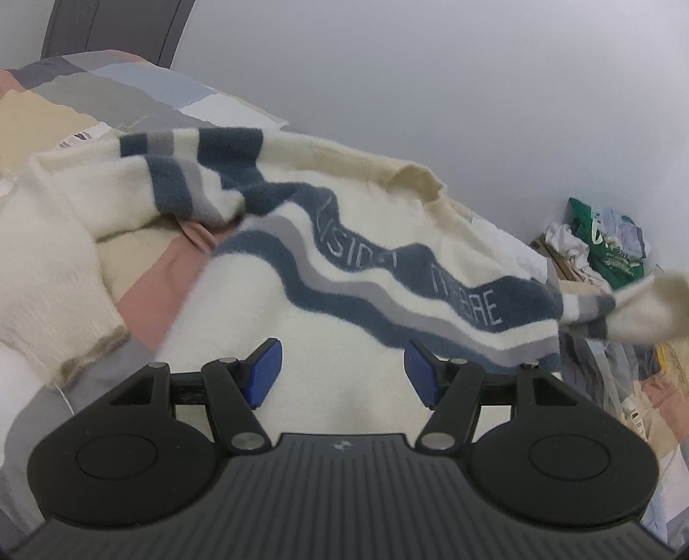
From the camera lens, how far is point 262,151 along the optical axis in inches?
15.55

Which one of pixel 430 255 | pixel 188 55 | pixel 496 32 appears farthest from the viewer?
pixel 188 55

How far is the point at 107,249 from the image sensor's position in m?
0.212

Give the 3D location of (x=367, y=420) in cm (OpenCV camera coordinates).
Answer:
(1.5, 10.3, 20.6)

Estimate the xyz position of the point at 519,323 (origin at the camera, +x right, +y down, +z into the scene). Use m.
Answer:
(0.218, 0.067, 0.360)

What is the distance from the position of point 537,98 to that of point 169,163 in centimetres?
115.8

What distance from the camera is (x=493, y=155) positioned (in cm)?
102.7

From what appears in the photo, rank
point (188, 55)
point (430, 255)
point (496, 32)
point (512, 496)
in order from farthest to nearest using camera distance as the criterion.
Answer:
point (188, 55)
point (496, 32)
point (430, 255)
point (512, 496)

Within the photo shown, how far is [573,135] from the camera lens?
92.1 cm

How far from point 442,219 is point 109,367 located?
0.495 m

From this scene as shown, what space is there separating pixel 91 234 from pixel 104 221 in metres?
0.017

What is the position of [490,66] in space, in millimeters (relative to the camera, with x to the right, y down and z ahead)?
(482, -678, 844)

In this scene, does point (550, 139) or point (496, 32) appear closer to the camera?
point (496, 32)

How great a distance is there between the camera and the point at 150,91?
1.474ft

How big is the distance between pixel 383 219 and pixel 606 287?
998 mm

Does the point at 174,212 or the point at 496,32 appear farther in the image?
the point at 496,32

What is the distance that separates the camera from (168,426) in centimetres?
5.9

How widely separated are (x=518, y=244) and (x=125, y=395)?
64.4cm

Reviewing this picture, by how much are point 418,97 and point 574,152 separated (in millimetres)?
651

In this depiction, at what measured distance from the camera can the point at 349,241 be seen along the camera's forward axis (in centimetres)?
36.6

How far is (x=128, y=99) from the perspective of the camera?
1.303ft

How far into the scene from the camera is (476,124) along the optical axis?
0.974m
